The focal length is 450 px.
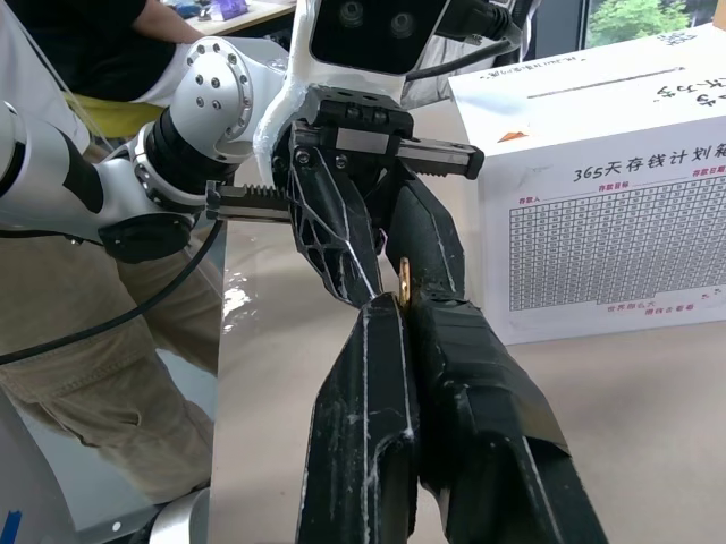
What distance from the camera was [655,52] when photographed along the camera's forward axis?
0.848 ft

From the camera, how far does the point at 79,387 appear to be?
0.560m

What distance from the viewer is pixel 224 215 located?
16.5 cm

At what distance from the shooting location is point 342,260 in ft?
0.403

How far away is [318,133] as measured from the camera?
0.505ft

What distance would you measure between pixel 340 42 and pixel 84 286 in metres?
0.501

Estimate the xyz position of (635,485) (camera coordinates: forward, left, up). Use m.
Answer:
(0.217, -0.137, -0.104)

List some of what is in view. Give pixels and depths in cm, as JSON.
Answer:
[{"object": "coin", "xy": [405, 281], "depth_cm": 9.9}]

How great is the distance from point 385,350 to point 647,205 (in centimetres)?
21.7

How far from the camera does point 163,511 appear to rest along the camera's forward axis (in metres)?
0.401

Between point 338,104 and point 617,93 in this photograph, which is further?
point 617,93

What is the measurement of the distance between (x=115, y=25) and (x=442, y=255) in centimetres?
104.9

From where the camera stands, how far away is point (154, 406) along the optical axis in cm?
66.5

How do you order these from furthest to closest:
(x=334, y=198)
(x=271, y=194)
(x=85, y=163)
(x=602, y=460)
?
1. (x=85, y=163)
2. (x=602, y=460)
3. (x=271, y=194)
4. (x=334, y=198)

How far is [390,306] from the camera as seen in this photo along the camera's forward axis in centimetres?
7.9

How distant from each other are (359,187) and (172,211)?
0.191 meters

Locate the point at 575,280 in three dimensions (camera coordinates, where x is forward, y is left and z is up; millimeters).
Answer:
(256, -126, -3)
